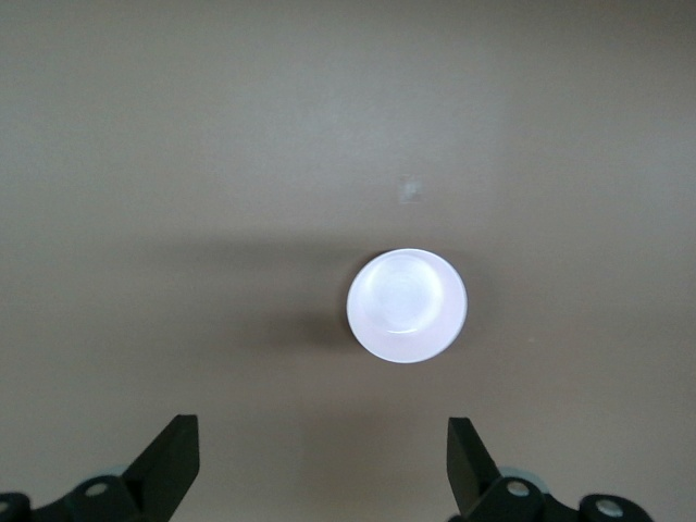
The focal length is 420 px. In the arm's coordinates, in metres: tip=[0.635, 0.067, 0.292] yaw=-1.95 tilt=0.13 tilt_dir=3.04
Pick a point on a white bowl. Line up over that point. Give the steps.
White bowl: at (407, 296)
Going straight down, the gripper lands at: (331, 264)
Gap right in the image ≈ 0.082 m
Gap up in the image ≈ -0.039 m
Image right, in the arm's axes = (cos(yaw), sin(yaw)) = (cos(-1.95), sin(-1.95)) = (-0.370, -0.929)
Image up, in the arm's axes = (-sin(yaw), cos(yaw)) = (0.929, -0.370)
Move = gap right × image right + gap up × image up = 0.082 × (-0.370, -0.929) + (-0.039) × (0.929, -0.370) = (-0.067, -0.062) m
Target = tip + move = (0.635, 0.067) + (-0.067, -0.062) = (0.568, 0.005) m
Distance to move = √((-0.067)² + (-0.062)²) = 0.091 m
Lined up already (within 0.02 m)? 0.091 ≥ 0.02, so no
